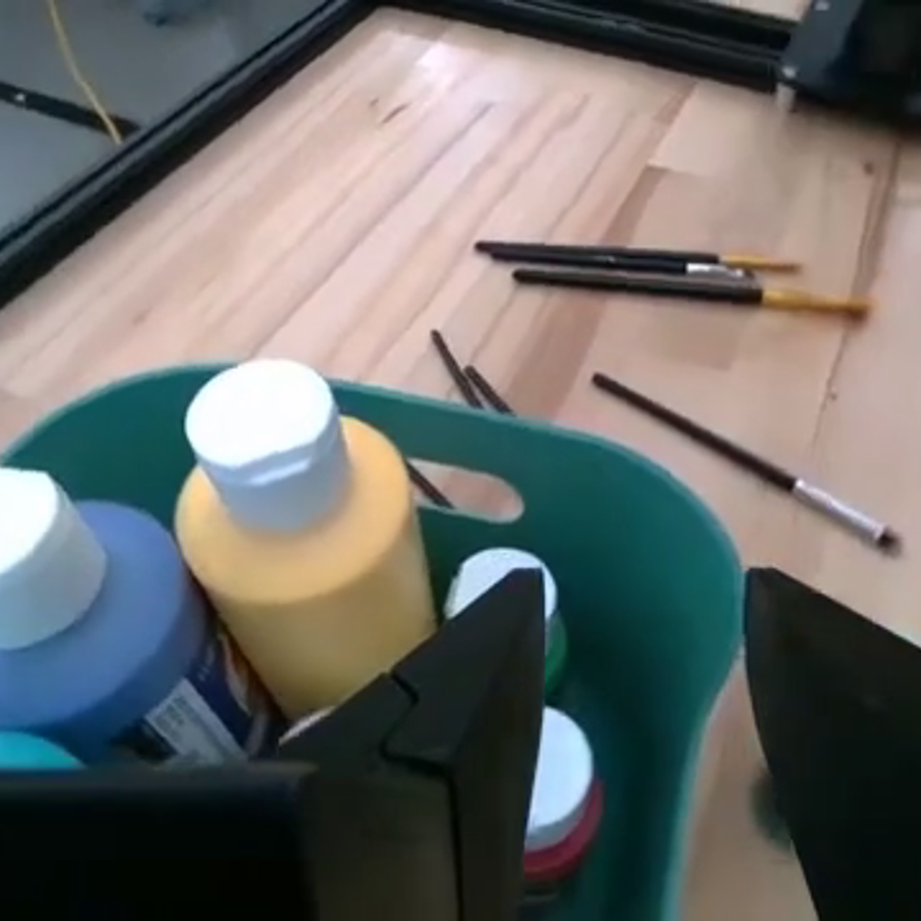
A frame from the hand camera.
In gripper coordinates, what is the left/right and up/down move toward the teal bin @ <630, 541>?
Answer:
0.2 inches right, 1.6 inches down
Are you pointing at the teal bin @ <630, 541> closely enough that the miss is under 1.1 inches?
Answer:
No
